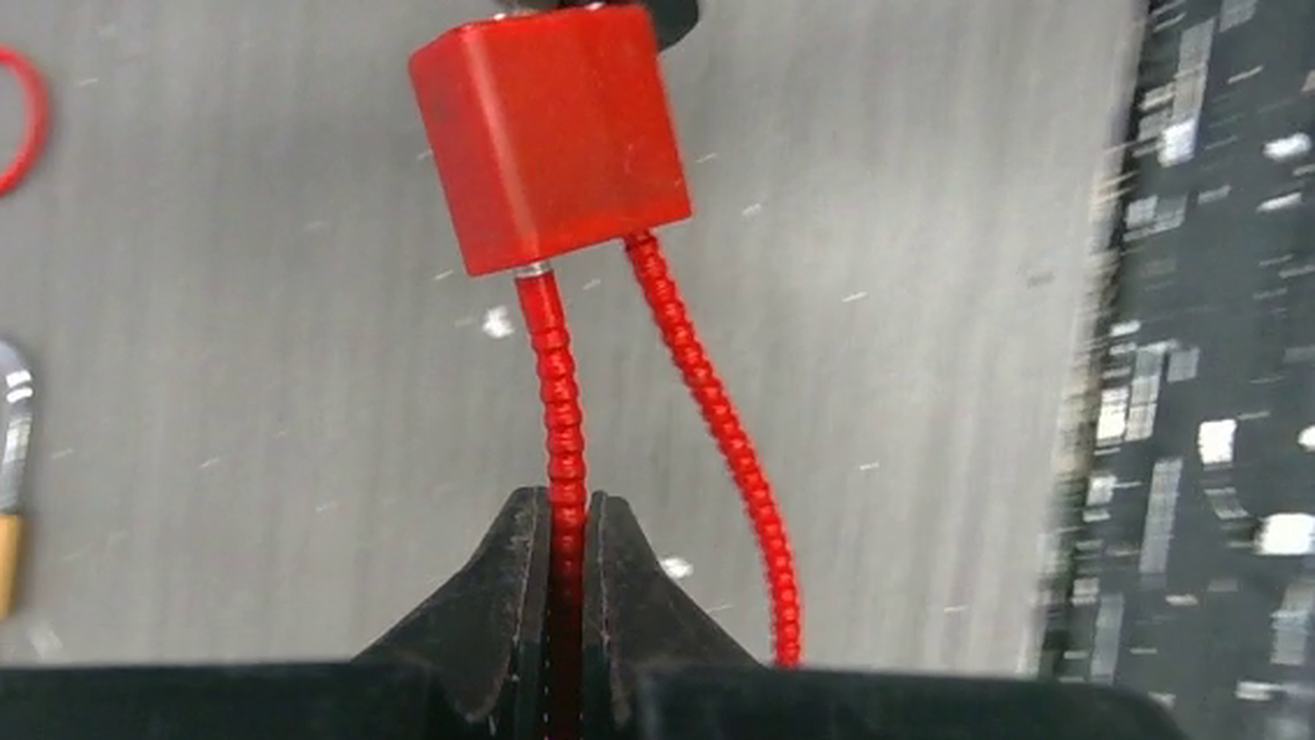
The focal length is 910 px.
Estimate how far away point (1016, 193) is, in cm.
28.2
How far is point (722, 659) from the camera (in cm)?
8.0
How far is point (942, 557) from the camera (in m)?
0.292
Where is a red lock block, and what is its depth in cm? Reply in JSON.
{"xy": [543, 112], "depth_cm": 11.2}
